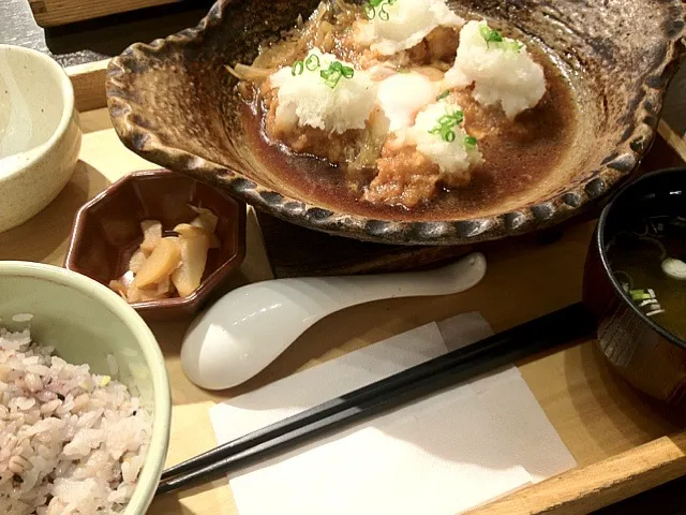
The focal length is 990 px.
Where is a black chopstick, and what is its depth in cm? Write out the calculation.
Pixel: (382, 396)
Opposite edges: (160, 483), (587, 315)
Span in pixels = √((587 - 160)² + (483 - 315)²) = 459 px
Physical span ≈ 20.0 cm
Distance from the camera = focal length · physical span / span in pixels = 990 · 20.0 / 459 = 43.1 cm
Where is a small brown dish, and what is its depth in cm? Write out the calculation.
Pixel: (167, 206)
Opposite edges: (73, 230), (244, 238)
Span in pixels = √((244 - 73)² + (238 - 230)²) = 171 px
Physical span ≈ 8.1 cm
Distance from the camera = focal length · physical span / span in pixels = 990 · 8.1 / 171 = 46.9 cm
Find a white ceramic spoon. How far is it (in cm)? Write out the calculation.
Pixel: (293, 313)
Opposite edges: (181, 354), (481, 255)
Span in pixels = √((481 - 181)² + (354 - 255)²) = 316 px
Physical span ≈ 14.1 cm
Distance from the camera = focal length · physical span / span in pixels = 990 · 14.1 / 316 = 44.2 cm
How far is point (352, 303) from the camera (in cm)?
45.5
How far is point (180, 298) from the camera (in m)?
0.44
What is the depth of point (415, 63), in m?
0.52
